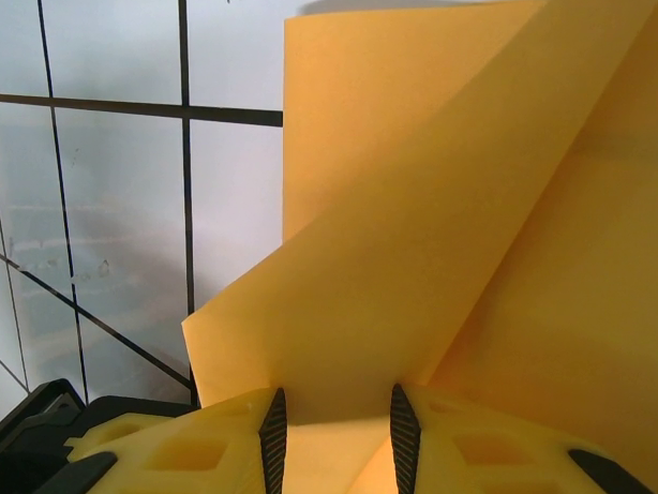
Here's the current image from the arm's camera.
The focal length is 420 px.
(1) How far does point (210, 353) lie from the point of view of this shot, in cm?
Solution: 11.1
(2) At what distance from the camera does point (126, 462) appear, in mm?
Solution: 61
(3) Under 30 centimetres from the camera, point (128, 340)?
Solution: yes
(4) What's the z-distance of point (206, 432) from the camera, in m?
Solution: 0.070
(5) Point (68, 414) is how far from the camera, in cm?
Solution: 13.7
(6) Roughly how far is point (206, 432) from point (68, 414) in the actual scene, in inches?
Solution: 3.8
